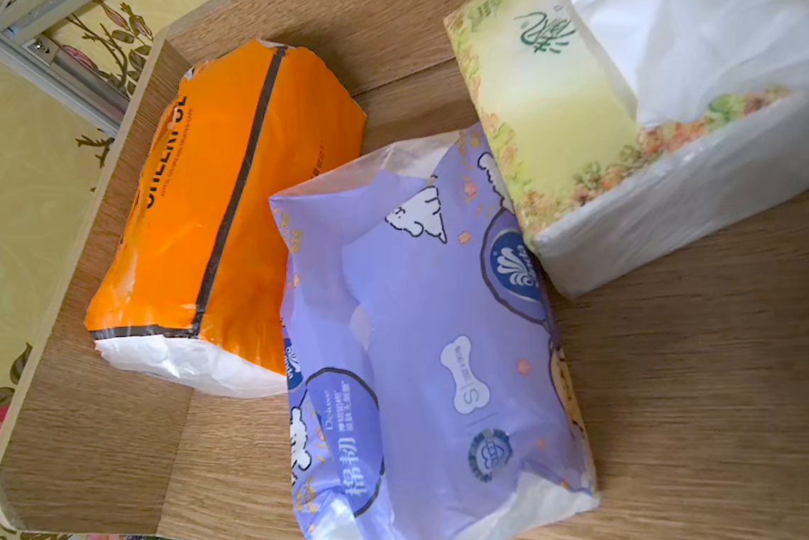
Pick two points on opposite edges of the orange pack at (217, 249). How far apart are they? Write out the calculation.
Real size ≈ 15.0 cm
Edges: (176, 380), (282, 46)
Size in the image = √((282 - 176)² + (380 - 46)²) = 350 px
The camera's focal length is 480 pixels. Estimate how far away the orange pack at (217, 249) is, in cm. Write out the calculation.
Depth = focal length × real size / size in the image = 480 × 15.0 / 350 = 20.6 cm
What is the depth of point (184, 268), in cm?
18.8
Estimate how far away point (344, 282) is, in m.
0.17
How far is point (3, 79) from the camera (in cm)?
55.7
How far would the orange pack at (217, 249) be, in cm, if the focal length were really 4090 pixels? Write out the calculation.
Depth = focal length × real size / size in the image = 4090 × 15.0 / 350 = 175.3 cm
